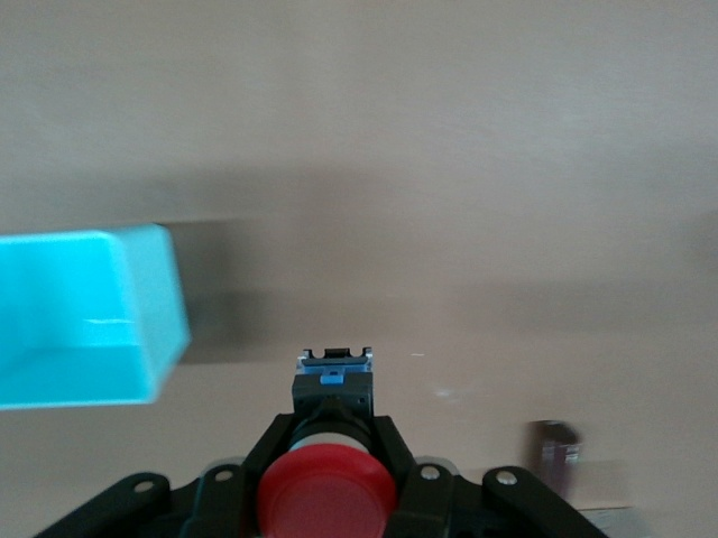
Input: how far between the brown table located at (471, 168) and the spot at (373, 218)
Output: 7.4cm
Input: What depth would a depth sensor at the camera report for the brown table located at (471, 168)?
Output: 29.2cm
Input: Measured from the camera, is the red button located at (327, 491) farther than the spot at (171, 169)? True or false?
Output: false
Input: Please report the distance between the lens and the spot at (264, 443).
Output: 13.7cm
